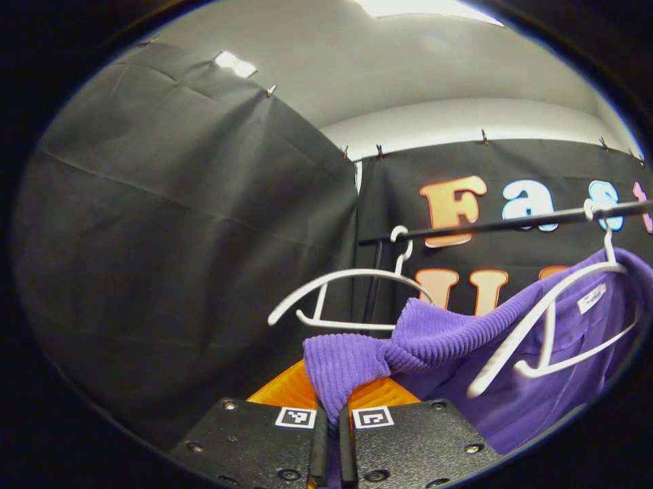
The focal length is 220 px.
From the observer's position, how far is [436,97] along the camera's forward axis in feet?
4.857

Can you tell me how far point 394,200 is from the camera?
3.117 feet

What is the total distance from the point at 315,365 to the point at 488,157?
106.7cm

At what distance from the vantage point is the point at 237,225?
547 mm

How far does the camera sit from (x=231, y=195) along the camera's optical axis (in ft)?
1.777

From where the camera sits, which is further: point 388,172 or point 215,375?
point 388,172

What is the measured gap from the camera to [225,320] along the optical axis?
18.83 inches

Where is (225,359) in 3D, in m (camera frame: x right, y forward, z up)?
(-0.270, 0.452, -0.340)

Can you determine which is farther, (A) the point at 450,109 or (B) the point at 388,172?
(A) the point at 450,109

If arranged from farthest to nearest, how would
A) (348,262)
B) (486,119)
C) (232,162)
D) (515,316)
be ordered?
1. (486,119)
2. (348,262)
3. (232,162)
4. (515,316)

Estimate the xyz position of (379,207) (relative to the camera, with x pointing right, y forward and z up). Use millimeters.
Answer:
(249, 998, 201)

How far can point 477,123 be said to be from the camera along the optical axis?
1264mm

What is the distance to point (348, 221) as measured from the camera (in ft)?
3.258

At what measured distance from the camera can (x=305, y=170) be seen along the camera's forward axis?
810 millimetres

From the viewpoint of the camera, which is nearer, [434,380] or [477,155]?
[434,380]

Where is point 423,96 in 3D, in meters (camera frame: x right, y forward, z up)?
(0.951, 1.538, 1.718)

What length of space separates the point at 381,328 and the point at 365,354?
20.6 cm

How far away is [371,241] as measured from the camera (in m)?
0.408

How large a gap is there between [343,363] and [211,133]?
67.4 cm

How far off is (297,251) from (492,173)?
86.5cm

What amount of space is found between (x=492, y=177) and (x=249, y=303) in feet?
3.358

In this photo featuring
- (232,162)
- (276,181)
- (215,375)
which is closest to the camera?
(215,375)

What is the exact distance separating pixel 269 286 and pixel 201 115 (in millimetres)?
624
